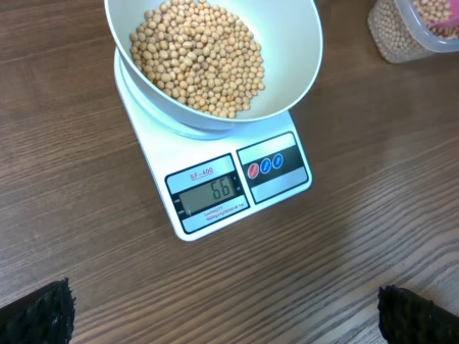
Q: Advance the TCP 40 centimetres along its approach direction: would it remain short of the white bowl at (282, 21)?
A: No
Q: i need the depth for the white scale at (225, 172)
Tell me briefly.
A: Maybe 30.9 centimetres.
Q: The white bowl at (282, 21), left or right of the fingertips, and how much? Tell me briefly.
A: From here, 4.3 centimetres to the right.
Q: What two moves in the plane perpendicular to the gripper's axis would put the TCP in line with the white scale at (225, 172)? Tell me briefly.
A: Go 0.8 centimetres to the left and 5.3 centimetres down.
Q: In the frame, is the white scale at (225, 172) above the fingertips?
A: Yes.
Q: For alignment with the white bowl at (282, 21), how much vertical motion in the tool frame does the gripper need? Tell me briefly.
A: Move 7.3 centimetres up.
